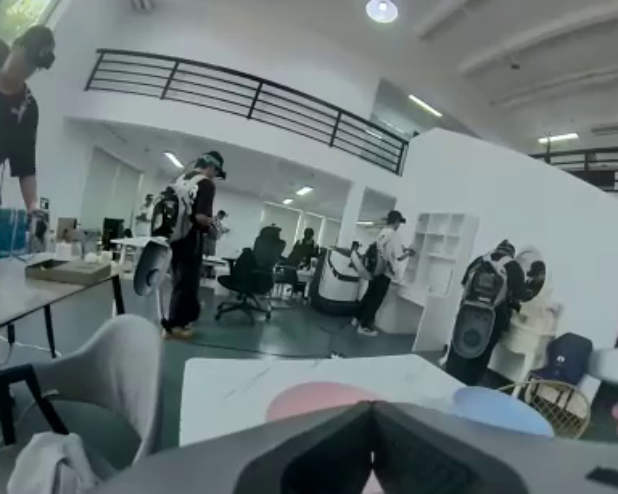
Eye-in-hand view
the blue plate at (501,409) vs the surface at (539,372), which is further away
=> My answer is the surface at (539,372).
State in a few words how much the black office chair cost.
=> Can't tell from the photo.
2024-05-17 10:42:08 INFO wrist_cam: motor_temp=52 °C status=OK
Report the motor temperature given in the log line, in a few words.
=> 52 °C
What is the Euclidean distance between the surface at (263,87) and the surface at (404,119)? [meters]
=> 4.21 metres
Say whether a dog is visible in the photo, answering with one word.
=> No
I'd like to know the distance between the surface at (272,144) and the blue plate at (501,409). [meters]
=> My estimate is 4.27 metres.
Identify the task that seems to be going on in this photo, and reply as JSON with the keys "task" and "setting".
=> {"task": "people wearing backpacks and headgear handling items at separate tables and shelves, possibly to record demonstrations", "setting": "large indoor room with white walls"}
